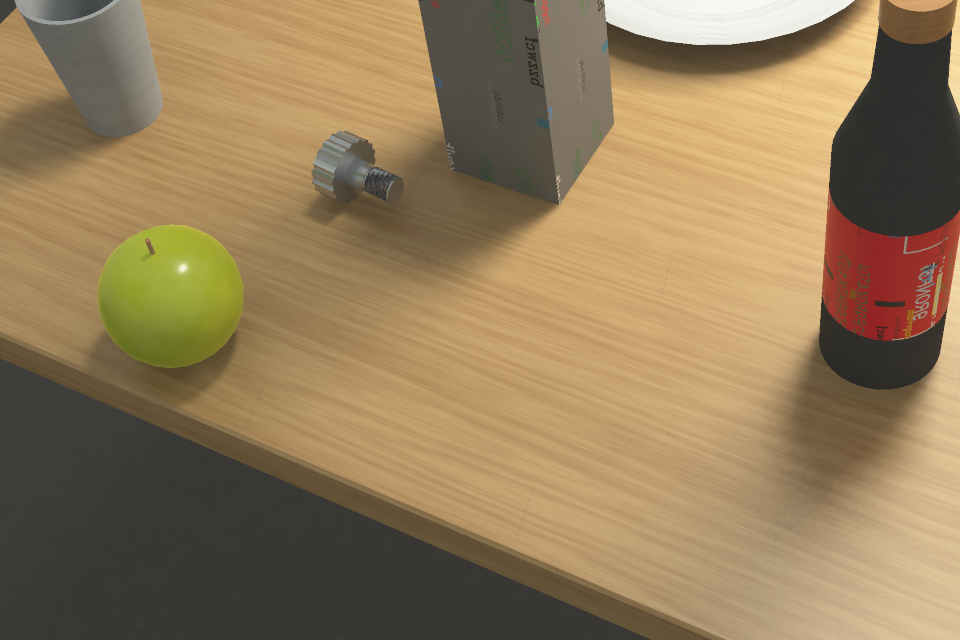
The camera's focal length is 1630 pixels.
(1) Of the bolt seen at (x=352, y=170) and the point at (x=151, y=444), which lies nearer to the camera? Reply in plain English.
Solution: That's the bolt seen at (x=352, y=170).
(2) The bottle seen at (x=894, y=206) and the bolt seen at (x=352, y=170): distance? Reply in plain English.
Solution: Roughly 32.5 centimetres in a straight line.
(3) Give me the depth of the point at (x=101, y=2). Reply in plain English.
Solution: Its depth is about 97.0 centimetres.
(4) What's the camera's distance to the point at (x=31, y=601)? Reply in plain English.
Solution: 187.6 centimetres from the camera.
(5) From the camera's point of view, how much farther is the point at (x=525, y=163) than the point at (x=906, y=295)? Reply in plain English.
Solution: Around 14.5 centimetres, I think.
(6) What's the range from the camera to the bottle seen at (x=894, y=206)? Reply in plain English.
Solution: Maybe 70.3 centimetres.
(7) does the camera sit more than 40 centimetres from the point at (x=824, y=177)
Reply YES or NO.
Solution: YES
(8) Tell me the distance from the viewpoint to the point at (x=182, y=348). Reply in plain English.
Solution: I'd say 83.2 centimetres.
